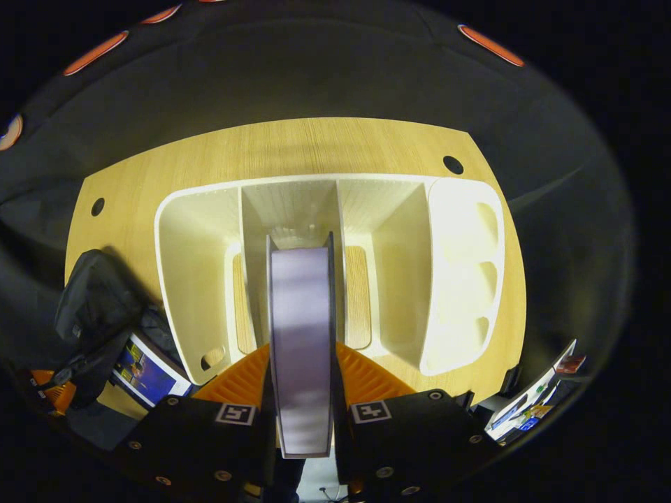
the spot at pixel column 413, row 362 → the blue cover located at column 147, row 369 length (metres): 0.398
depth gap the blue cover located at column 147, row 369 vs the book located at column 300, row 329 (metres): 0.102
the spot at pixel column 343, row 208 range from camera (metres): 0.222
distance from camera to the spot at pixel column 413, row 362 (metres): 0.201
